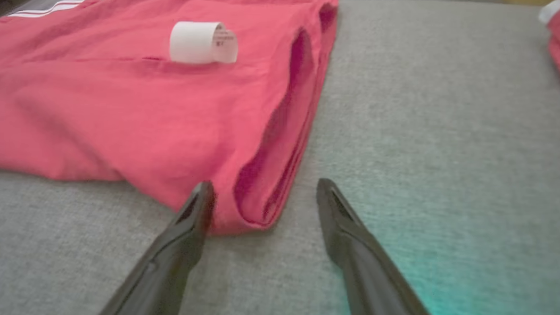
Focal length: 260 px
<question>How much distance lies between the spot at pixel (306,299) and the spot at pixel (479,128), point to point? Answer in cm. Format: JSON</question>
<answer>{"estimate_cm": 10.5}</answer>
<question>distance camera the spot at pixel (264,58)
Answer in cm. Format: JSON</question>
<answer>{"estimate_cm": 15.4}</answer>
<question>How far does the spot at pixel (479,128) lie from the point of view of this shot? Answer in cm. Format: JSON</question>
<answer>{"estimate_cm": 12.0}</answer>
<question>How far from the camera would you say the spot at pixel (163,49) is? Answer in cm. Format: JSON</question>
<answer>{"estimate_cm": 17.2}</answer>
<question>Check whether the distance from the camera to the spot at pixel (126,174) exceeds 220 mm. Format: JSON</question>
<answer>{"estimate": false}</answer>
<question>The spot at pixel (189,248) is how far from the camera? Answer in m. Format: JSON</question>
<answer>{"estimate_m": 0.077}</answer>
